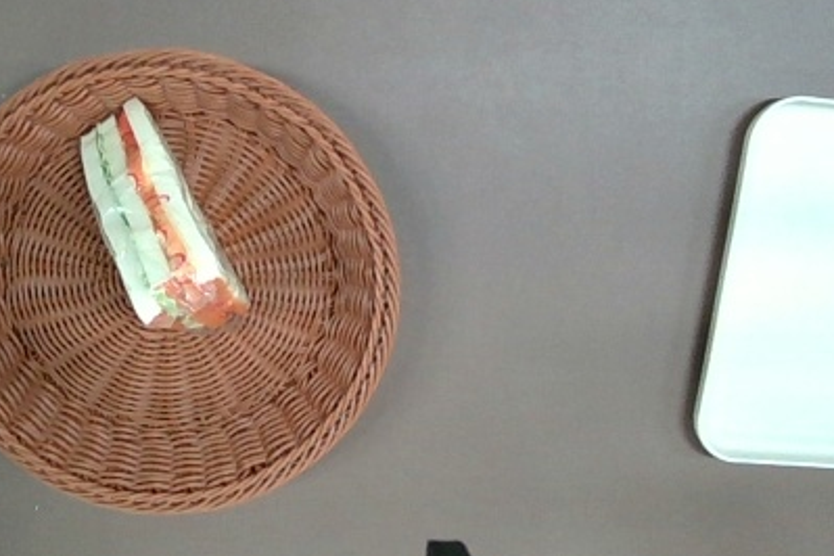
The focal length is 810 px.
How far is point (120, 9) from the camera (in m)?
0.522
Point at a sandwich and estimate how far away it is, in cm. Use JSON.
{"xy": [159, 222], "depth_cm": 44.2}
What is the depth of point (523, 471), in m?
0.588
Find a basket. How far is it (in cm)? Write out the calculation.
Location: (28, 408)
Endpoints: (159, 51), (159, 511)
Span in pixels = 511 - 51 = 460 px
True span: about 28.8 cm
Distance from the camera = focal length * true span / span in pixels = 810 * 28.8 / 460 = 50.7 cm
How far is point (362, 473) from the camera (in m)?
0.581
